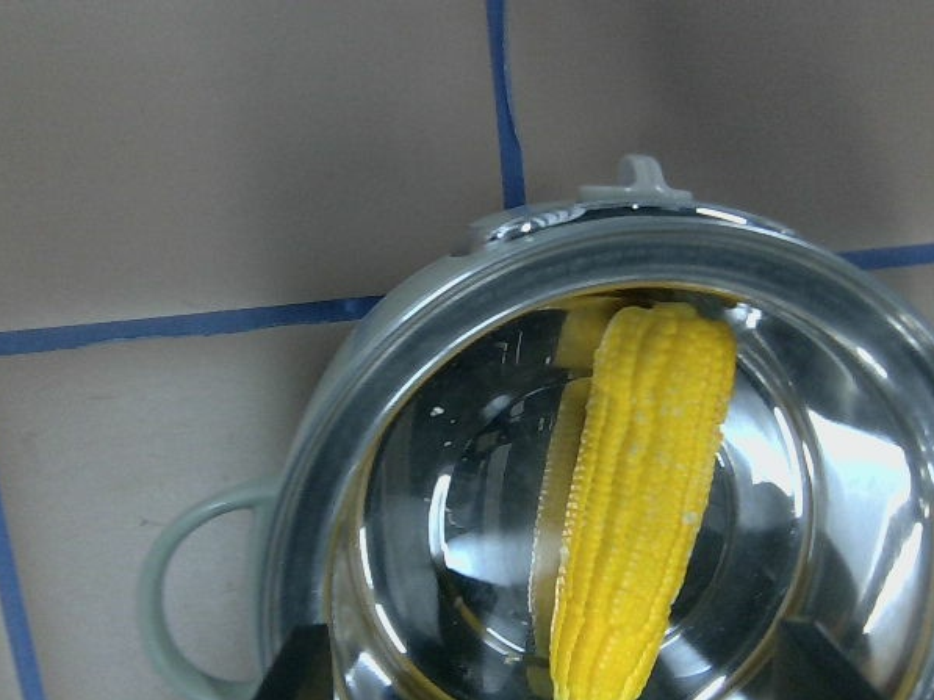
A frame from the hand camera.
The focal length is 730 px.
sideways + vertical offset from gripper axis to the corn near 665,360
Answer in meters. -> Right by 0.046 m and up by 0.054 m.
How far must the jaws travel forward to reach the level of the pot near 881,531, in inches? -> 4.2 in.
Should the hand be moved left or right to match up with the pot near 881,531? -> Right.
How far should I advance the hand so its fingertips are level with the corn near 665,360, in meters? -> 0.091 m.
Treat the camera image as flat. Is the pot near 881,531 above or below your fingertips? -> Above.
